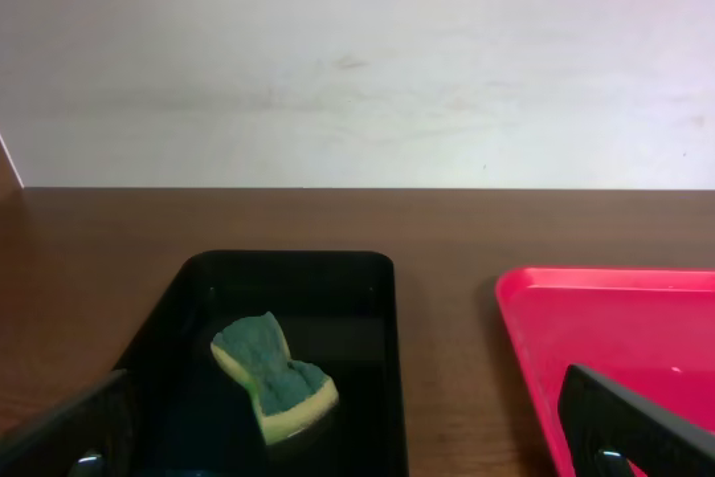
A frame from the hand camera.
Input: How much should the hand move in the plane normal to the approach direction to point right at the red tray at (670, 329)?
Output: 0.266 m right, then 0.151 m down.
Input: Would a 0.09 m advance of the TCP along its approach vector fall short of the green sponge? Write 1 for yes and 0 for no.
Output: 1
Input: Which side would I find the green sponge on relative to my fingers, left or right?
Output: Left.
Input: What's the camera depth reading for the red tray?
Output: 0.354 m.
